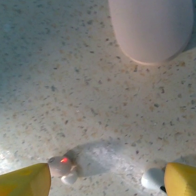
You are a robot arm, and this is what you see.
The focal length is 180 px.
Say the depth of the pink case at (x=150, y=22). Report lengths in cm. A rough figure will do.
It's roughly 9 centimetres from the lens.
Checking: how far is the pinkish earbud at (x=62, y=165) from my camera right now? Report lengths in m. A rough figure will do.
Maybe 0.14 metres.
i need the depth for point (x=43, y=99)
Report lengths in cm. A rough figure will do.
It's 16 centimetres away.
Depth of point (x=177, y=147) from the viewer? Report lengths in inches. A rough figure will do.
Looks like 4 inches.
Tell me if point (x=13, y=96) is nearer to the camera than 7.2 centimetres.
no
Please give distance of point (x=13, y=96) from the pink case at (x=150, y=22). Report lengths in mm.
They're about 134 millimetres apart.
